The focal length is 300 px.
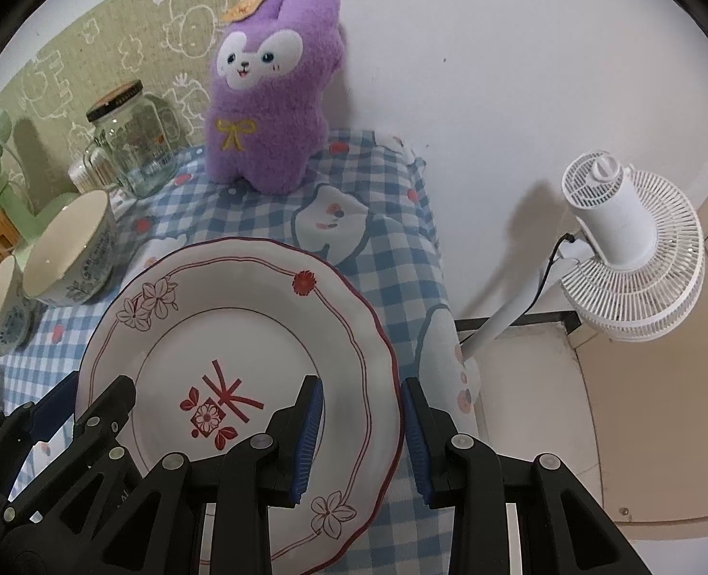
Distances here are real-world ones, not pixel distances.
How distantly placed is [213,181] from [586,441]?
4.401ft

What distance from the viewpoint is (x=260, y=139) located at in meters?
0.227

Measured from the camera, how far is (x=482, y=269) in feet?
2.174

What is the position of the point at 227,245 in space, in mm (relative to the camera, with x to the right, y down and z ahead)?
(-71, -25, 156)

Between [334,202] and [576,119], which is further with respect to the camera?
[576,119]

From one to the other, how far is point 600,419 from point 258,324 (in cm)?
125.1

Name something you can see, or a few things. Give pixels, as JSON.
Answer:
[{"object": "white fan", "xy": [635, 251]}]

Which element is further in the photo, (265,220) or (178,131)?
(178,131)

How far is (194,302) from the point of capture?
0.155 m

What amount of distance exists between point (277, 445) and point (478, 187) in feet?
1.611

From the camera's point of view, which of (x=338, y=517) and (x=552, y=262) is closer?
(x=338, y=517)

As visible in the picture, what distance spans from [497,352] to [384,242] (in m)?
0.921

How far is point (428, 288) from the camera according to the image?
21.1 cm

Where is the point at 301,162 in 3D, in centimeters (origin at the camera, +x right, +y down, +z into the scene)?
(-5.0, -12.0, 26.1)

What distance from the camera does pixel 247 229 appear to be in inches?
9.90

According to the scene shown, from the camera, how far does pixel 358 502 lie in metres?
0.095

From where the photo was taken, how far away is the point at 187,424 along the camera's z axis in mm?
128

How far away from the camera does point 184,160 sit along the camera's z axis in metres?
0.320
